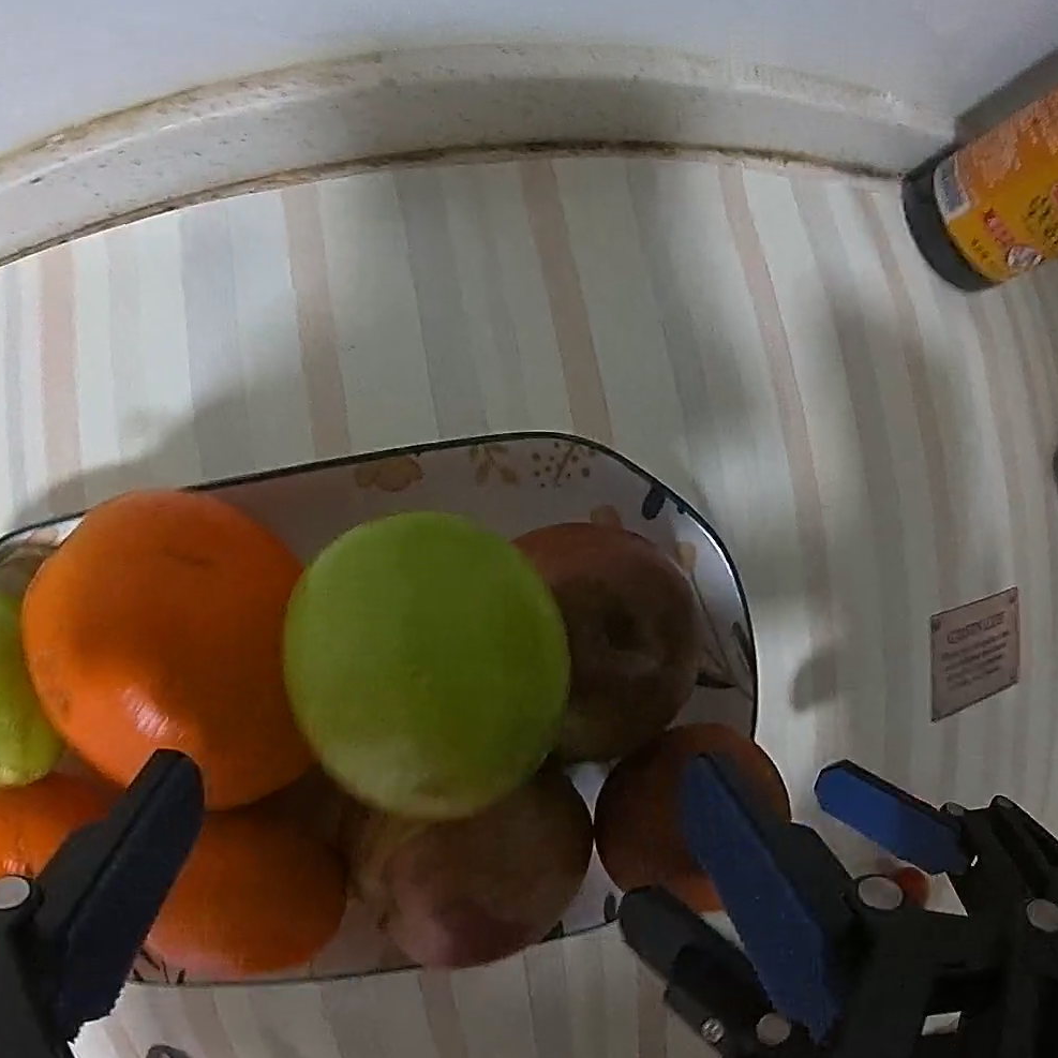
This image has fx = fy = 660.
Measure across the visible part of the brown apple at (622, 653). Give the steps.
Physical size ~ 5.6 cm
Endpoints: (596, 522), (641, 747)
Size in pixels = sqrt((641 - 596)**2 + (747 - 522)**2) = 229 px
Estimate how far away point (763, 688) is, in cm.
21.5
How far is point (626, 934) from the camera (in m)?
0.125
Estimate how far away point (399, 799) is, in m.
0.115
